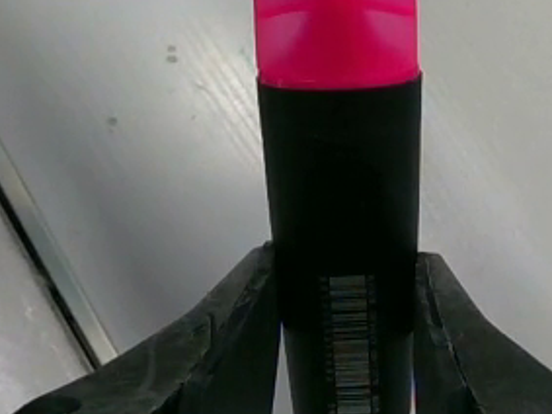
- the surface at [504, 379] distance from viewpoint (inches): 3
- the surface at [34, 315] distance to camera (inches): 13
- farther object (the surface at [250, 34] | the surface at [106, 372]): surface at [250, 34]
